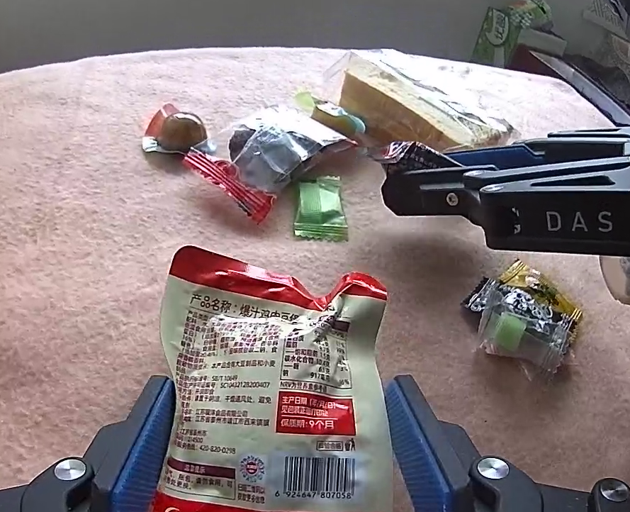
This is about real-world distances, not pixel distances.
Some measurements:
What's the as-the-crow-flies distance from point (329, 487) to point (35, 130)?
25.1 cm

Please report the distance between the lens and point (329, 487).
9.6 cm

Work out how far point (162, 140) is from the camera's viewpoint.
21.7 cm

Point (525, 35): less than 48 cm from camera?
no

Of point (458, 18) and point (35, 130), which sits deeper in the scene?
point (458, 18)

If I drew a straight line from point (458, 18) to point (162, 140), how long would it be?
90.2 cm

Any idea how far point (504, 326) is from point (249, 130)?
14.7 cm

